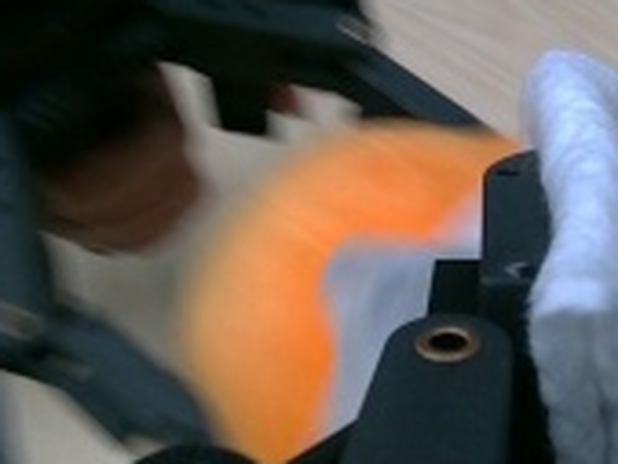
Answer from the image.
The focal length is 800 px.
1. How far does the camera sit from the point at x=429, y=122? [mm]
Roughly 163 millimeters
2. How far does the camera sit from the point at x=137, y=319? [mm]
Roughly 305 millimeters
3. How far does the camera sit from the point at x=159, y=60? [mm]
Roughly 189 millimeters
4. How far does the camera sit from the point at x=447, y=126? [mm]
Roughly 159 millimeters
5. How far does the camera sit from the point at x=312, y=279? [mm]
Roughly 120 millimeters
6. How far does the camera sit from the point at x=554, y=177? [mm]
Roughly 83 millimeters
